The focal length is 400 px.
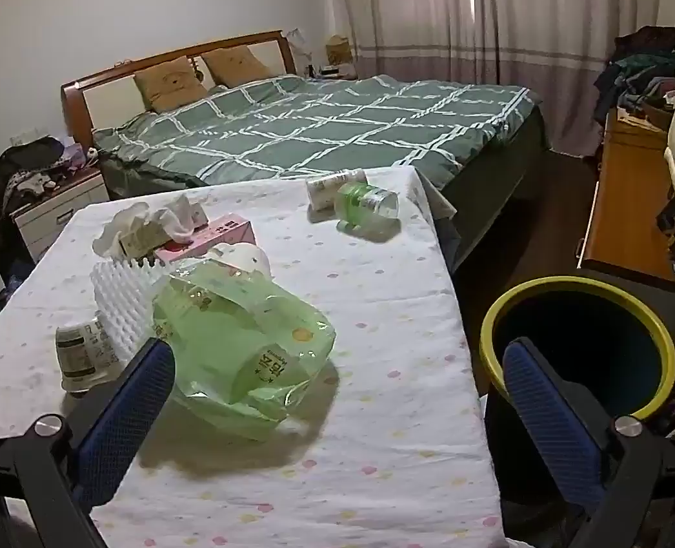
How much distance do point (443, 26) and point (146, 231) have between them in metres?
3.193

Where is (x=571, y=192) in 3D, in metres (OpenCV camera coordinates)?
(1.512, -0.491, 2.200)

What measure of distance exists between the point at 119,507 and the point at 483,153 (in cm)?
143.9

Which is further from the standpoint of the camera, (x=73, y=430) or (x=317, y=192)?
(x=317, y=192)

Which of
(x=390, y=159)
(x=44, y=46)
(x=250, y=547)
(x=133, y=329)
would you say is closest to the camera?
(x=250, y=547)

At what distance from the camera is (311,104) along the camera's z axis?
2.118 metres

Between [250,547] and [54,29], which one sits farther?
[54,29]

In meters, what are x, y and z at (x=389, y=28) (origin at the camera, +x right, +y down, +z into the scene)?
(0.464, -2.149, 2.983)

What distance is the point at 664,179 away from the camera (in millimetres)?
918

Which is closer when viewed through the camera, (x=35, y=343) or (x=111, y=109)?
(x=35, y=343)

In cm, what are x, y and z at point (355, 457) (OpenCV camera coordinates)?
(1.3, 13.0, 25.9)

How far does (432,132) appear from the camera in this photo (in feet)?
4.350

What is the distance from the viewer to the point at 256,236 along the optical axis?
0.535 metres

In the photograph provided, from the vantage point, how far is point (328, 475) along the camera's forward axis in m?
0.249

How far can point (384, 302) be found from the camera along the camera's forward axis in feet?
1.291

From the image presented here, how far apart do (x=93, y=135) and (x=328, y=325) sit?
2.442m

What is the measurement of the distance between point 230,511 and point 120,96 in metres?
2.663

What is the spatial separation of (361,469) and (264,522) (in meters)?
0.076

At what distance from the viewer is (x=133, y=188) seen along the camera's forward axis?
1.758m

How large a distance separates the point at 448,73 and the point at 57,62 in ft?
9.739

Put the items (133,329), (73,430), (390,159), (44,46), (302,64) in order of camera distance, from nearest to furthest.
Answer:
(73,430), (133,329), (390,159), (44,46), (302,64)

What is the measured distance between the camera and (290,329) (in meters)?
0.314

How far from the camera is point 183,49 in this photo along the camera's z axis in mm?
2379
